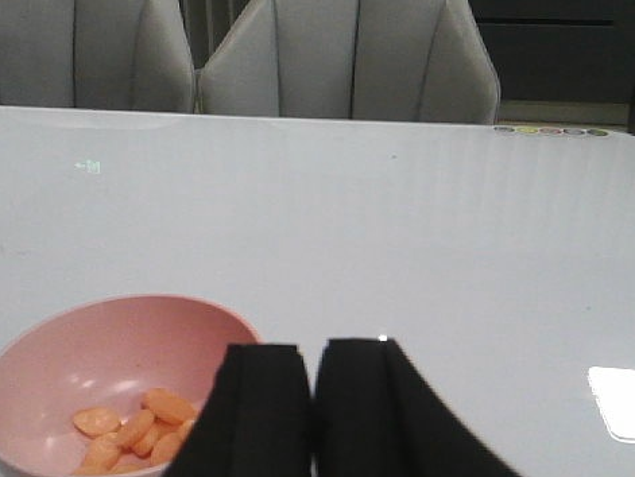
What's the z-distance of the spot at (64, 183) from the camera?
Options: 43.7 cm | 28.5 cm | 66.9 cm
66.9 cm
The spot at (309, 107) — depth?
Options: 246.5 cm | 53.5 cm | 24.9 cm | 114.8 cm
114.8 cm
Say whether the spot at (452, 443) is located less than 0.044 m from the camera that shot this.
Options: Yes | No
No
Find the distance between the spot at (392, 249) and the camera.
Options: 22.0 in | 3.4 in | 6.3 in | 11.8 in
22.0 in
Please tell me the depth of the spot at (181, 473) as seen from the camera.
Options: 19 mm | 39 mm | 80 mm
80 mm
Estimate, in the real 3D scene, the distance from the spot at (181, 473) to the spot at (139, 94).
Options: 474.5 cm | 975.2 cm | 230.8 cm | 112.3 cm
112.3 cm
